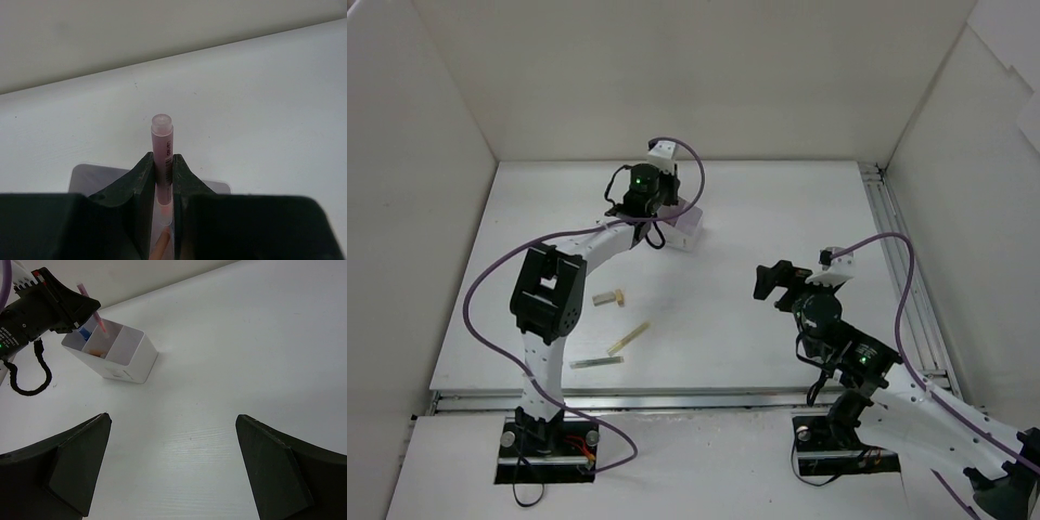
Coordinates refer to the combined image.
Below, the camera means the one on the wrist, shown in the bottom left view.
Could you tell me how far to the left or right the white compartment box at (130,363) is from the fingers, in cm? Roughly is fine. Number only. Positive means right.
-8
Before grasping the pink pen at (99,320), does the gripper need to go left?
Yes
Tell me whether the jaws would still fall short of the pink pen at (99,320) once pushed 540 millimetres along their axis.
No
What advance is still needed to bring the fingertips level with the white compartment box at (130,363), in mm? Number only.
239
